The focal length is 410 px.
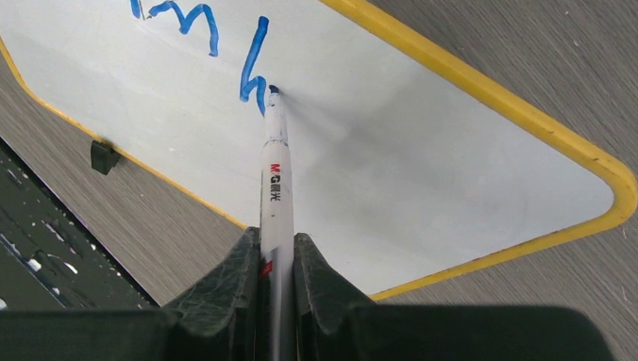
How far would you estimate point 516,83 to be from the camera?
30.3 cm

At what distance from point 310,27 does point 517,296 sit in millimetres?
286

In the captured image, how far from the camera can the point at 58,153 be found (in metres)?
0.317

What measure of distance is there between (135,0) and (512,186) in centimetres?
16.4

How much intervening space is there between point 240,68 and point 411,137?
74mm

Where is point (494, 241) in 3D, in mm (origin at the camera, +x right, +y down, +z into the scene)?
(78, 27, 188)

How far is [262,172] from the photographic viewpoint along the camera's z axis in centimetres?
13.4

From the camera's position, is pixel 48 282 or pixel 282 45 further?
pixel 48 282

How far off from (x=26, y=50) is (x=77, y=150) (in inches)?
4.03

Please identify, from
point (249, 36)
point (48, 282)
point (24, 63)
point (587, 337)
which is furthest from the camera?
point (48, 282)

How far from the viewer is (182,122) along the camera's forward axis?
0.219 metres

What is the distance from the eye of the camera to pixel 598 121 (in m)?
0.306

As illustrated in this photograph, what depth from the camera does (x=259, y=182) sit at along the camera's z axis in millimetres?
238

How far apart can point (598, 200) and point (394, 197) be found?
78 millimetres

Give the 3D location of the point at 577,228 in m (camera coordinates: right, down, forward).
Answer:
(0.095, 0.018, 0.158)

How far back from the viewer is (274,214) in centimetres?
12.1

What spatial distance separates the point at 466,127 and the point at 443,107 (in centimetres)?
1.1

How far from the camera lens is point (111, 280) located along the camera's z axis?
1.095 feet

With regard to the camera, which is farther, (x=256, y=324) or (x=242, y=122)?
(x=242, y=122)

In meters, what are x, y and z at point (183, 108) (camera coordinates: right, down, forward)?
(-0.071, -0.038, 0.210)

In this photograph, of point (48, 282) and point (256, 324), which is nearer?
point (256, 324)

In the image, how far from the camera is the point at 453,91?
0.440ft

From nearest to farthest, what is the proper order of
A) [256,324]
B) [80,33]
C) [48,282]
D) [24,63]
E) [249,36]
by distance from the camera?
[256,324]
[249,36]
[80,33]
[24,63]
[48,282]
